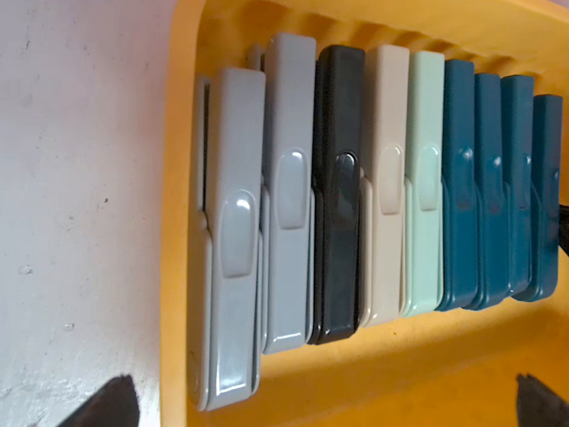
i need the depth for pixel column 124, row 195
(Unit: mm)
Maybe 183 mm.
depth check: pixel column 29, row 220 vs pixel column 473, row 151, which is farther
The more distant is pixel column 473, row 151.
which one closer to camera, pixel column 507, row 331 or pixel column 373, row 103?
Looks like pixel column 373, row 103.
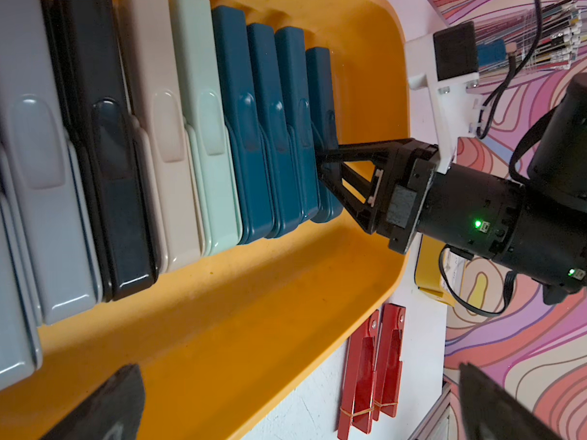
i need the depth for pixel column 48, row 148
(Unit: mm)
Maybe 133 mm.
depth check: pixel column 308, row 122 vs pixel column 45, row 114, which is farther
The more distant is pixel column 308, row 122.
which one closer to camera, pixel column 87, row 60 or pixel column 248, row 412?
Looks like pixel column 87, row 60.
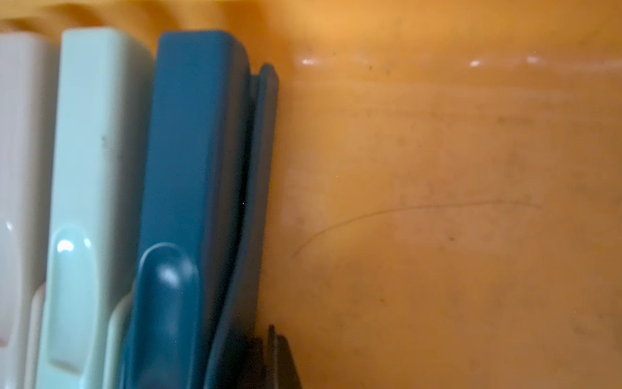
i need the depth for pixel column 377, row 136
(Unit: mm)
Maybe 95 mm.
